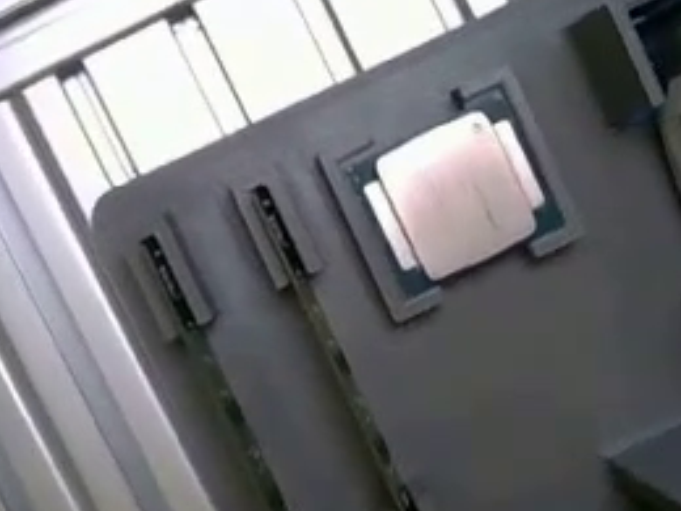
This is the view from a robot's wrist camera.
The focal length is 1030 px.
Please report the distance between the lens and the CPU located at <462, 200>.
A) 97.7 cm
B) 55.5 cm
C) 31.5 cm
C)

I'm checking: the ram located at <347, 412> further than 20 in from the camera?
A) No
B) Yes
A)

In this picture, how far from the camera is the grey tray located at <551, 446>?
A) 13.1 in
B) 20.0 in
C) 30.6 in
A)

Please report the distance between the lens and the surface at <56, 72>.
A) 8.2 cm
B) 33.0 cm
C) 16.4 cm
B)

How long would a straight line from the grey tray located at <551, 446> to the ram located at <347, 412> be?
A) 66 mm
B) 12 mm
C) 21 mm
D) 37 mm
A)

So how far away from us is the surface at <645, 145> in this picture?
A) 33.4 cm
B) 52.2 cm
A)

